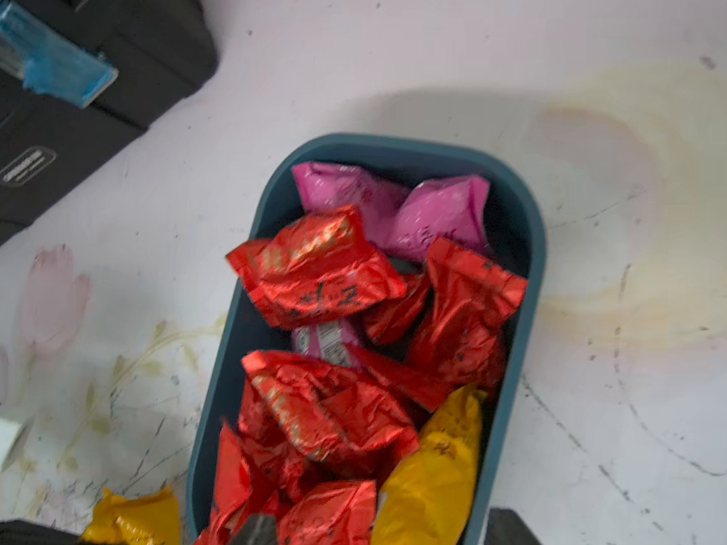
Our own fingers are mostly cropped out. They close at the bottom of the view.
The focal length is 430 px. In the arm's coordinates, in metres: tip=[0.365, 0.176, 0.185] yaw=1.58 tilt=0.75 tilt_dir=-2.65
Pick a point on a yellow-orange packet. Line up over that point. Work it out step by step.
Yellow-orange packet: at (427, 492)
Where the gripper would land: (470, 461)
Gap right in the picture: about -0.014 m
Gap up in the picture: about -0.010 m
Picture right, in the arm's axes = (cos(yaw), sin(yaw)) = (cos(1.58), sin(1.58)) = (-0.009, 1.000)
Picture up, in the arm's axes = (-sin(yaw), cos(yaw)) = (-1.000, -0.009)
Move = gap right * picture right + gap up * picture up = -0.014 * (-0.009, 1.000) + (-0.010) * (-1.000, -0.009) = (0.010, -0.014) m
Goal = tip + move = (0.365, 0.176) + (0.010, -0.014) = (0.375, 0.162) m
Distance to move = sqrt(0.010^2 + (-0.014)^2) = 0.017 m
Already lined up (within 0.02 m)? 0.017 < 0.02, so yes
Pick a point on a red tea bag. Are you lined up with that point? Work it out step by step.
Red tea bag: at (316, 274)
Where the gripper would land: (470, 461)
Gap right in the picture: about -0.080 m
Gap up in the picture: about 0.085 m
Picture right, in the arm's axes = (cos(yaw), sin(yaw)) = (cos(1.58), sin(1.58)) = (-0.009, 1.000)
Picture up, in the arm's axes = (-sin(yaw), cos(yaw)) = (-1.000, -0.009)
Move = gap right * picture right + gap up * picture up = -0.080 * (-0.009, 1.000) + 0.085 * (-1.000, -0.009) = (-0.084, -0.081) m
Goal = tip + move = (0.365, 0.176) + (-0.084, -0.081) = (0.281, 0.095) m
Distance to move = sqrt((-0.084)^2 + (-0.081)^2) = 0.117 m
Lined up (within 0.02 m)? 0.117 >= 0.02, so no
